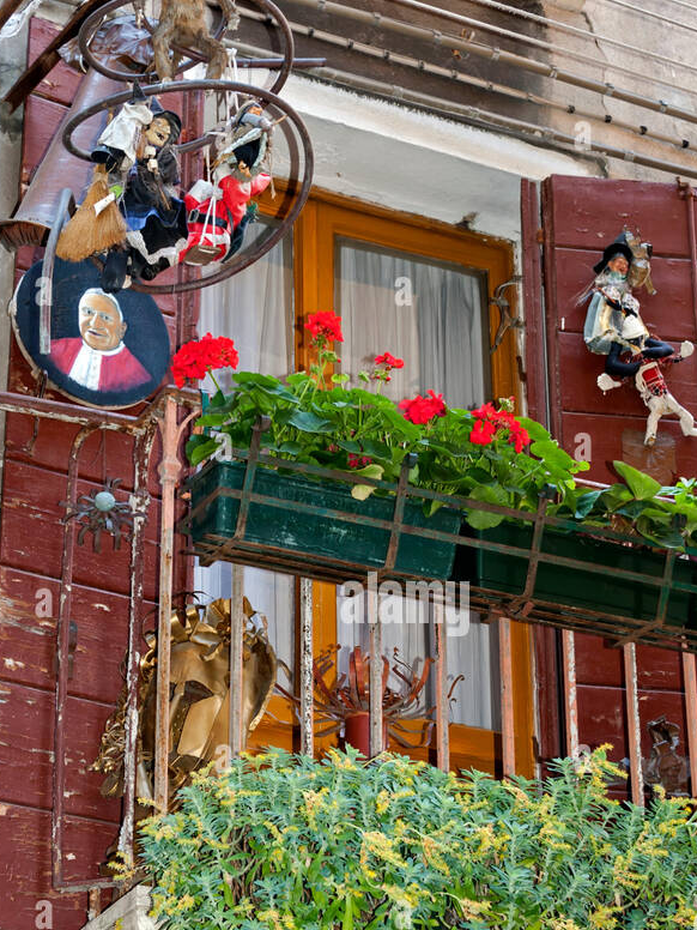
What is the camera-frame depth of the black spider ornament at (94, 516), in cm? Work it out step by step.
Edge pixels: (89, 492), (119, 549)
Physical span across the line of sight ≈ 18.4 cm
Span in pixels = √((119 - 89)² + (549 - 492)²) = 64 px
Focal length ≈ 1920 px
Depth = focal length · physical span / span in pixels = 1920 · 18.4 / 64 = 552.0 cm
